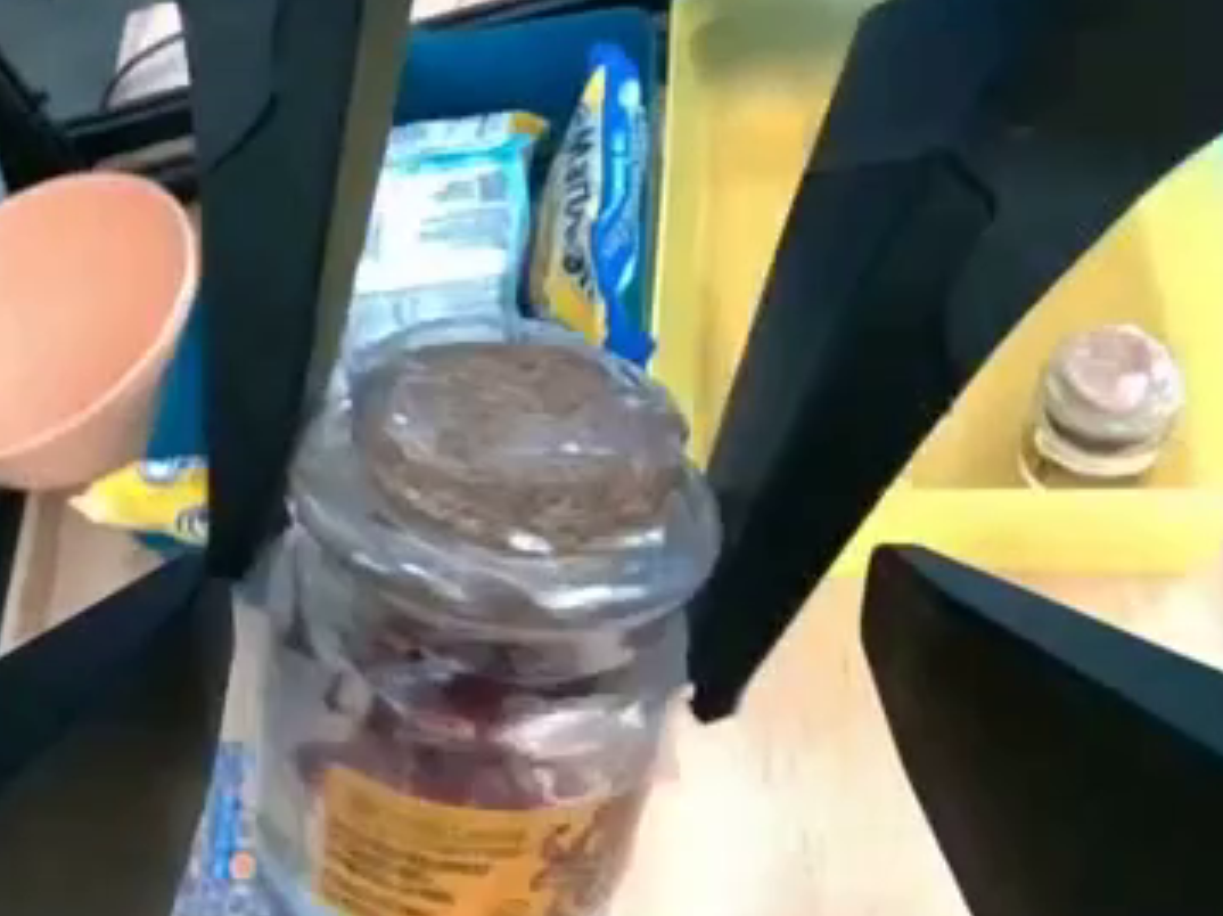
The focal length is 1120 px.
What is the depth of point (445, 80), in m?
0.512
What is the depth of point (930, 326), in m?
0.086
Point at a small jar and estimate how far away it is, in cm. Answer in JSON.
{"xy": [500, 541], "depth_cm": 8.5}
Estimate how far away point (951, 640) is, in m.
0.097
